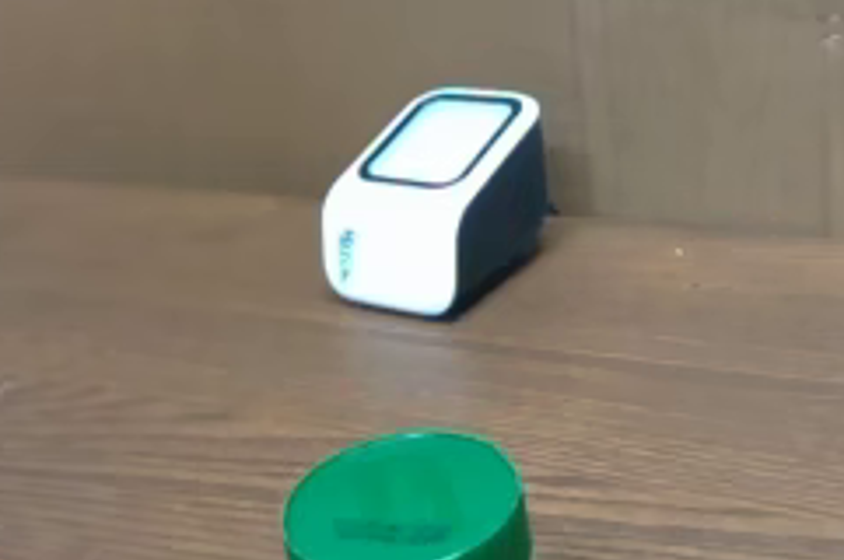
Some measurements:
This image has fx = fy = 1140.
(1) From the green-lidded jar, which vertical direction in the image leads to the small white scanner? Say up or down.
Solution: Up.
(2) In camera depth, does carrying the green-lidded jar to the small white scanner take it farther from the lens or closer to the lens?
Solution: Farther.
(3) Does the small white scanner measure under 0.26m across? Return a boolean.
Solution: True
